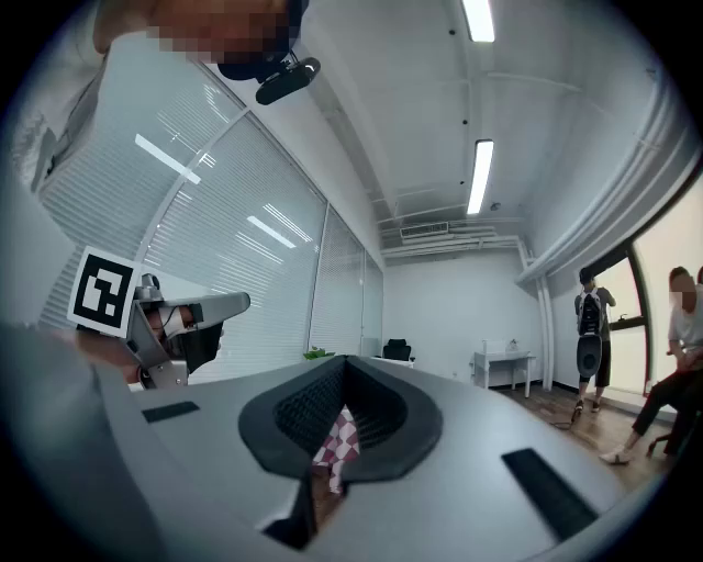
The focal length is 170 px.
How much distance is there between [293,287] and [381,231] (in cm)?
278.4

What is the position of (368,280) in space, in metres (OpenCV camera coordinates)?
(0.283, 0.030, 2.663)

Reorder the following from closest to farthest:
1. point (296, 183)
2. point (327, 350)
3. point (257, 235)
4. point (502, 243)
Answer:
point (257, 235) → point (296, 183) → point (327, 350) → point (502, 243)

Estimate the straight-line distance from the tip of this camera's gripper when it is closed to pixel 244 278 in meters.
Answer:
0.925

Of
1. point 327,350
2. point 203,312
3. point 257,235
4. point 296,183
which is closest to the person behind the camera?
point 203,312

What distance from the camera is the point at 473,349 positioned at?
101.69 inches

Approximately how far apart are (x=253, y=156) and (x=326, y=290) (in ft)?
4.001

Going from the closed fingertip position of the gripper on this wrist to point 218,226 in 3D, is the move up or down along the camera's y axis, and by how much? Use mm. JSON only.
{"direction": "up", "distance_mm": 318}

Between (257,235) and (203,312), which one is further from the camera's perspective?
(257,235)

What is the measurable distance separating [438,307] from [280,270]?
306.9 centimetres

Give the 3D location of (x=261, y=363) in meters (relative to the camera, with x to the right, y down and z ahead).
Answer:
(-0.528, 0.507, 0.853)

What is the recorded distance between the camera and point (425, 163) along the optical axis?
2.078 m

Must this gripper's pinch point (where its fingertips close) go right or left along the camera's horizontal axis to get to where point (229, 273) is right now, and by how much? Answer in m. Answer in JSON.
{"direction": "left", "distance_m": 0.623}

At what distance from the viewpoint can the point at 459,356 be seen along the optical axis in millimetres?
2663

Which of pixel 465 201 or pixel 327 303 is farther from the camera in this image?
pixel 465 201

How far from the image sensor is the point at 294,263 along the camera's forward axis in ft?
3.914

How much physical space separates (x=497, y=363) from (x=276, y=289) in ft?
12.102

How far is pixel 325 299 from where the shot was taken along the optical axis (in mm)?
1505

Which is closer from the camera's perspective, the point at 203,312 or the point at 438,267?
the point at 203,312

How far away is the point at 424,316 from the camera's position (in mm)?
3135

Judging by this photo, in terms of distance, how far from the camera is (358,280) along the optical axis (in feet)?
7.437

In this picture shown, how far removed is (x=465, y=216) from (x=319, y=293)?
3.355 meters

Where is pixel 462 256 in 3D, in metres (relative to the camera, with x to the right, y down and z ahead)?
(2.398, -0.478, 3.146)

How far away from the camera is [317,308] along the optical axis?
1.388 meters

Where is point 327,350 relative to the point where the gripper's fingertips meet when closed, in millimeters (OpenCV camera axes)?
(-206, 613, 1344)

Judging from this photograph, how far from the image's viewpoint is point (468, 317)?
9.145 feet

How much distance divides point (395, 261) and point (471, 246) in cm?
163.8
